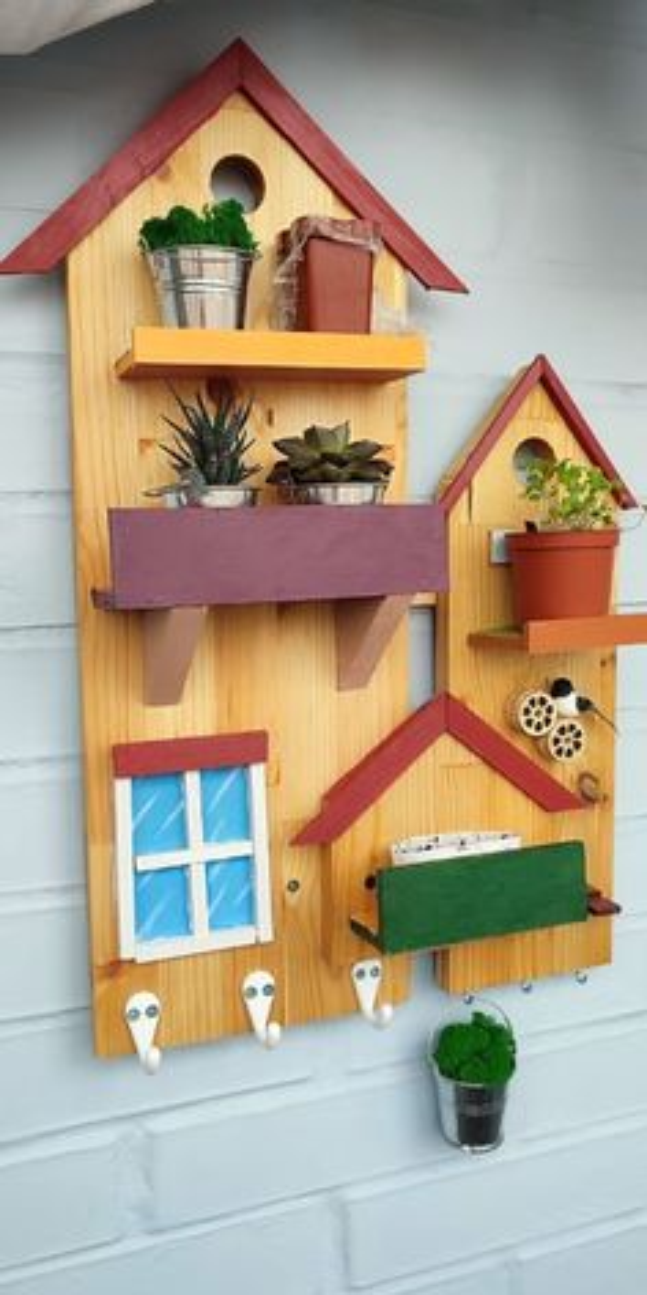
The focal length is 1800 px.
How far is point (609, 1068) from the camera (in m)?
1.17
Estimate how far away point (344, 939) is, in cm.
104.0
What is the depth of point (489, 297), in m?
1.08
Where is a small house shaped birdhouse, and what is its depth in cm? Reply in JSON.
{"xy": [530, 665], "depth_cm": 108.9}
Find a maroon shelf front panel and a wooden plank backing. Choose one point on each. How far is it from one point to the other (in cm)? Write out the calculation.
Maroon shelf front panel: at (272, 555), depth ~ 93.3 cm
Wooden plank backing: at (234, 640), depth ~ 101.9 cm
Gap across the image ~ 5.0 cm
Depth gap = 101.9 - 93.3 = 8.6 cm
Distance = sqrt(gap across the image**2 + depth gap**2) = sqrt(5.0**2 + 8.6**2) = 9.9 cm
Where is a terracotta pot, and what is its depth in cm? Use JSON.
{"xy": [563, 574], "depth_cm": 101.9}
